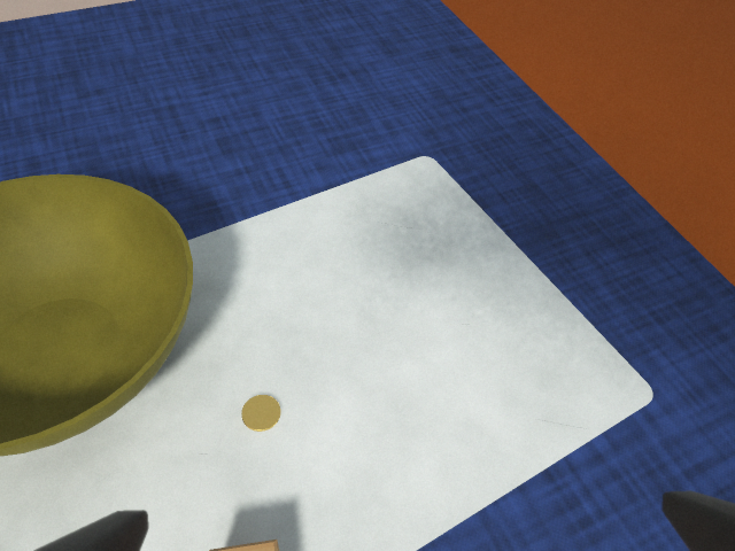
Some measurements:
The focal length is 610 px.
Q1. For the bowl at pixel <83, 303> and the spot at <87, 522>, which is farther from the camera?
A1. The bowl at pixel <83, 303>.

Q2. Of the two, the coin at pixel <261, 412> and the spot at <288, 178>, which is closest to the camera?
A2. The coin at pixel <261, 412>.

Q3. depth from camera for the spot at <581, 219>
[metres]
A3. 0.476 metres.

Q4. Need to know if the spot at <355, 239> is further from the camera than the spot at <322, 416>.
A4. Yes.

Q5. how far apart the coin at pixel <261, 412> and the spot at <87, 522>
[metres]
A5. 0.105 metres.

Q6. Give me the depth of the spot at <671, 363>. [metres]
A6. 0.398 metres.

